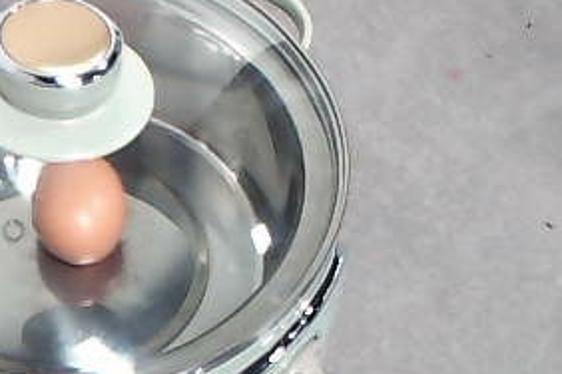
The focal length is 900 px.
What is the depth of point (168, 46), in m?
0.442
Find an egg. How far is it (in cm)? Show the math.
Pixel: (78, 209)
Opposite edges: (32, 212), (126, 212)
Span in pixels = 126 - 32 = 94 px
Actual span ≈ 4.5 cm
Depth = focal length * actual span / span in pixels = 900 * 4.5 / 94 = 43.1 cm
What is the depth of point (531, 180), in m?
0.589
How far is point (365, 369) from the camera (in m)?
0.490
